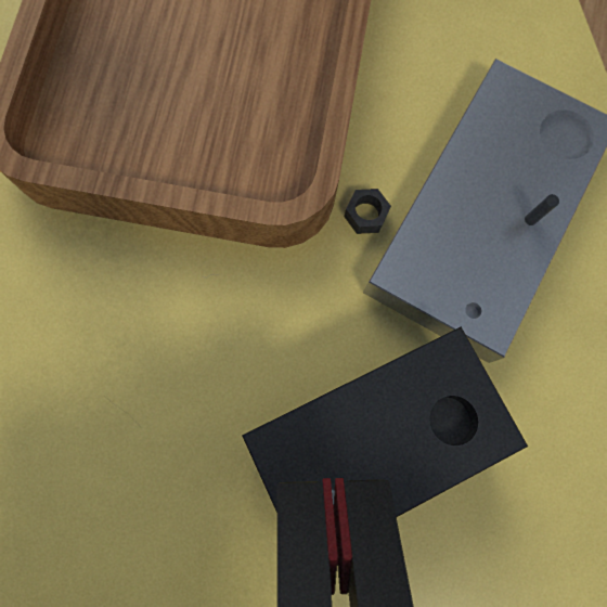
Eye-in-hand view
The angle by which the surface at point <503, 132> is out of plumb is 90°.
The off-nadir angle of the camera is 13°.
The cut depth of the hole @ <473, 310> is 4 millimeters.
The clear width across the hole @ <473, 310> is 6 millimeters.
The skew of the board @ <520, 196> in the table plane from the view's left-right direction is 60°.
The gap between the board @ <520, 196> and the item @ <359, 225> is 6 millimeters.
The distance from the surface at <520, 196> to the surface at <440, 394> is 92 millimeters.
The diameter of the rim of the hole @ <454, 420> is 15 millimeters.
